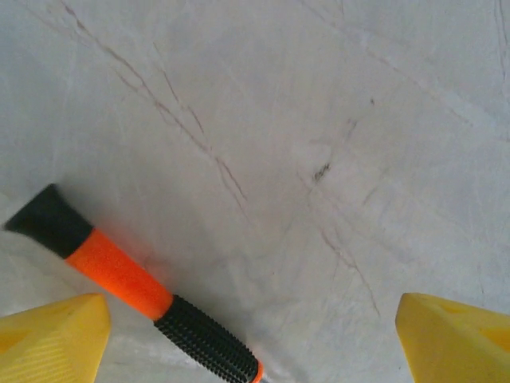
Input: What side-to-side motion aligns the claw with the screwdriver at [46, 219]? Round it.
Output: Left: 5 cm
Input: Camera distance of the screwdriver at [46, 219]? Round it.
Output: 8 cm
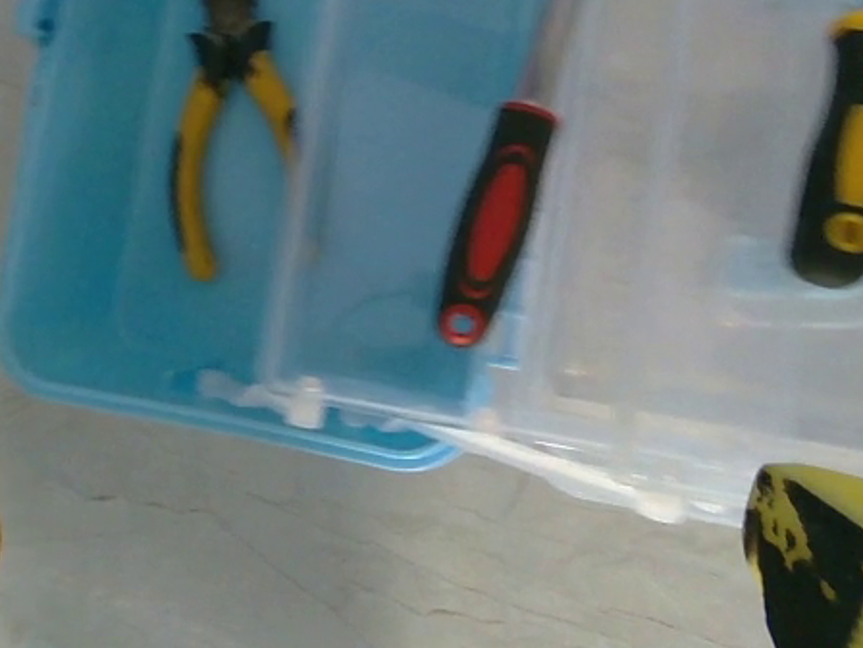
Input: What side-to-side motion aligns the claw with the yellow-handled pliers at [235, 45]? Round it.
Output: Left: 5 cm
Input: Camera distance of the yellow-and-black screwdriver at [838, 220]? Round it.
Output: 16 cm
